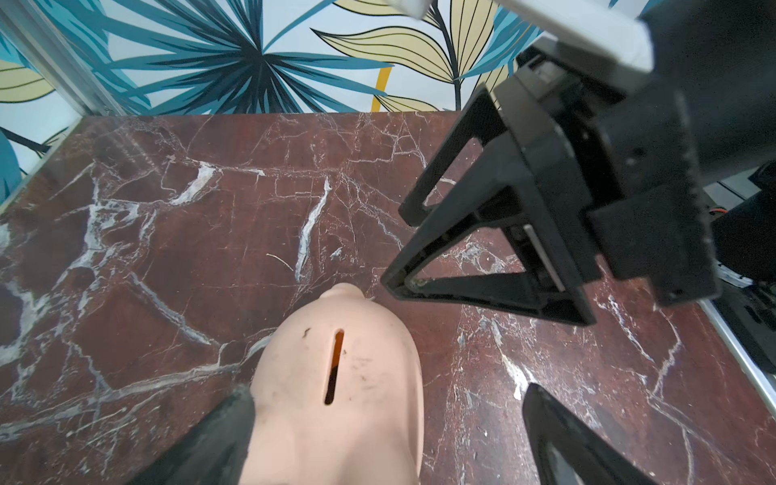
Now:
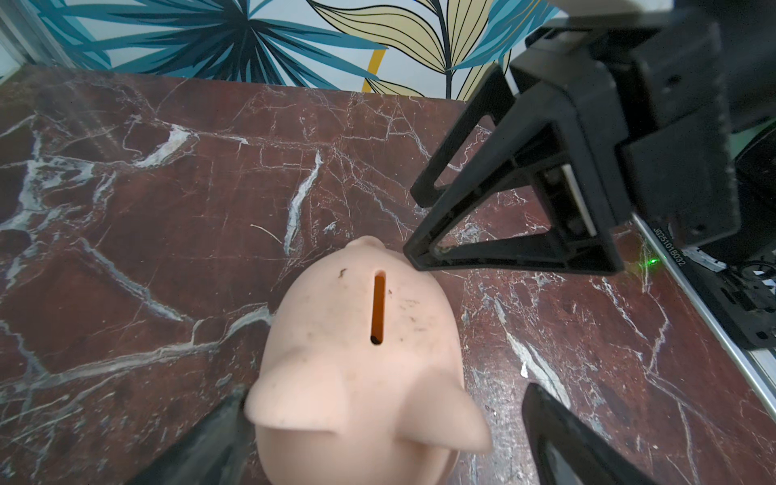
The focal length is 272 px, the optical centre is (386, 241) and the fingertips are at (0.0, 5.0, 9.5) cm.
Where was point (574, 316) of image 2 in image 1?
[575, 337]
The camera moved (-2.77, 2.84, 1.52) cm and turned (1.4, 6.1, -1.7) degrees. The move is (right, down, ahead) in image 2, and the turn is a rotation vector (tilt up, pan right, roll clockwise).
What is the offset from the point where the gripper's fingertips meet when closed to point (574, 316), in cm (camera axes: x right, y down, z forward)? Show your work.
Same point in image 1: (575, 337)
Lens distortion: small
Without the rotation = (575, 337) rotated by (-1.4, -6.1, 1.7) degrees = (534, 343)
Disparity in x = 534 − 574 = -40 px
Pixels from centre = 534 − 386 = 148 px
Depth = (focal length × move right − pixels from centre × move ahead) / disparity = (272 × (-2.77) − 148 × 1.52) / (-40) = (-753.44 − 224.96) / (-40) = -978.4 / (-40) = 24.5 cm
Right of the camera ≈ 17.0 cm
Down from the camera ≈ 6.3 cm
From the fingertips = (right, down, depth) − fingertips = (17.0, 6.3, 24.5) − (0.0, 5.0, 9.5) = (17.0, 1.3, 15.0) cm
Would the fingertips close on that exact spot? no
